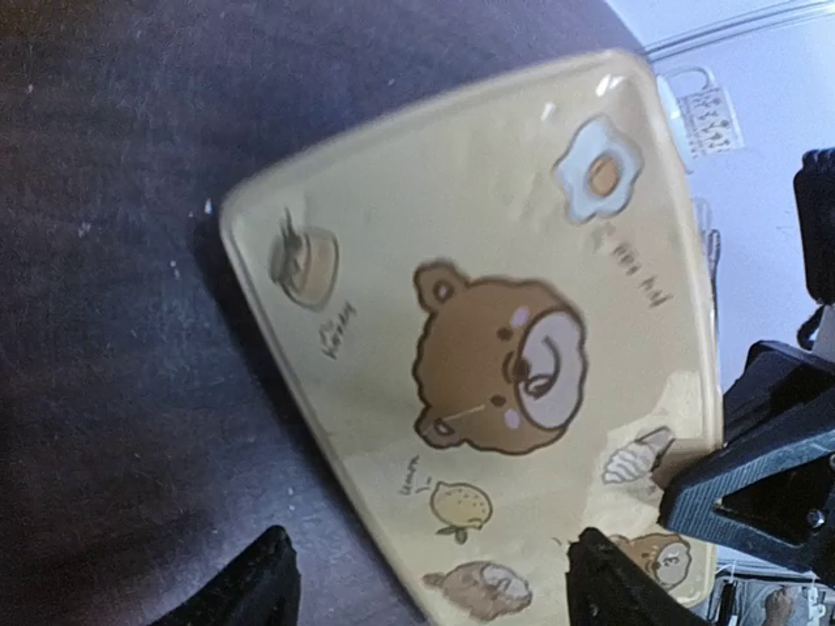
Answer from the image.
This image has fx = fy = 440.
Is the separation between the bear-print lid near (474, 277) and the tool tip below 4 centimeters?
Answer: no
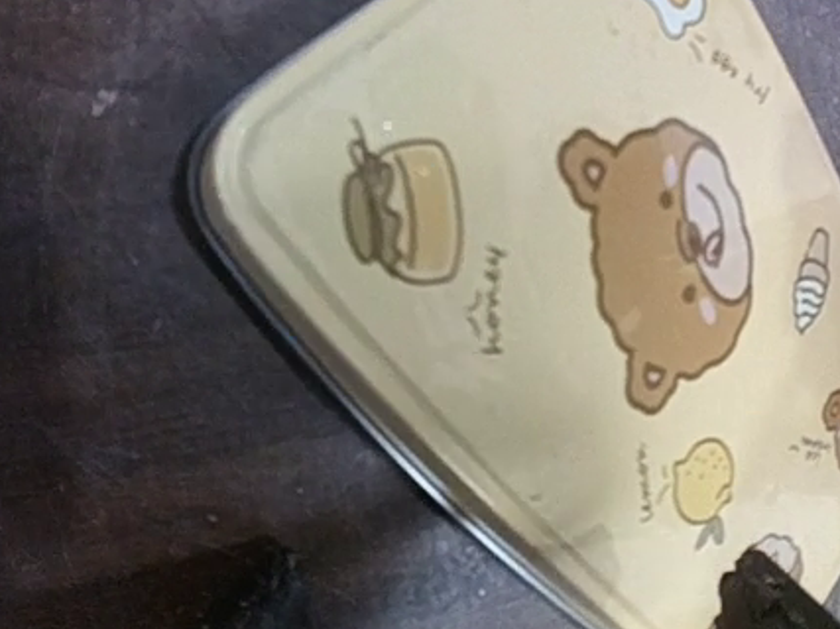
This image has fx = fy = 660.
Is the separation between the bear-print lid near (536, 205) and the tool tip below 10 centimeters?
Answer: yes
